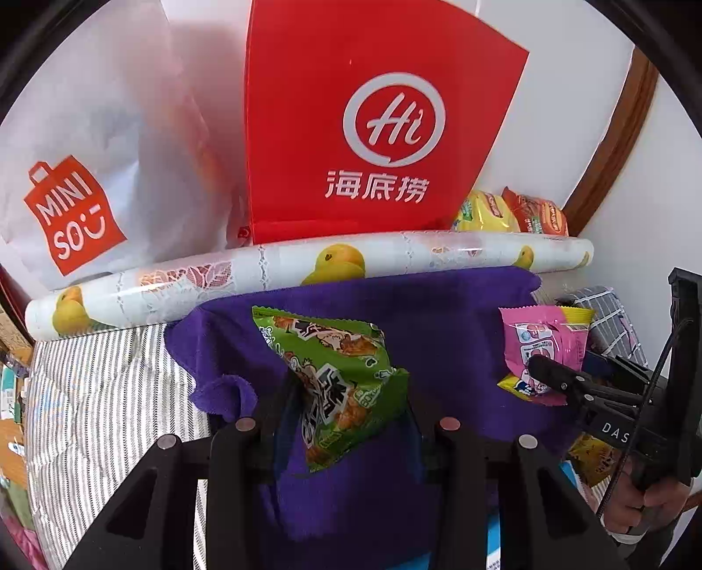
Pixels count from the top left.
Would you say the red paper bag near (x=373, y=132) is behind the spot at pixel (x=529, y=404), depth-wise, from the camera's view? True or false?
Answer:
false
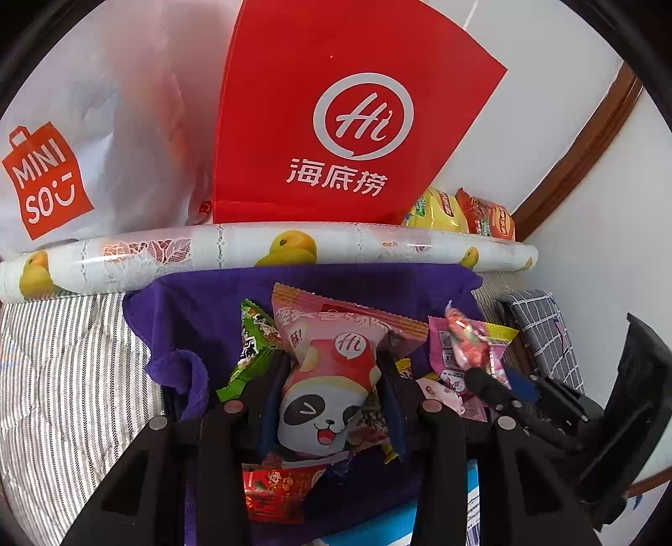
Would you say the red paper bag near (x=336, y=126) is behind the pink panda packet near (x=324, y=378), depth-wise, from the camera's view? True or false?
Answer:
true
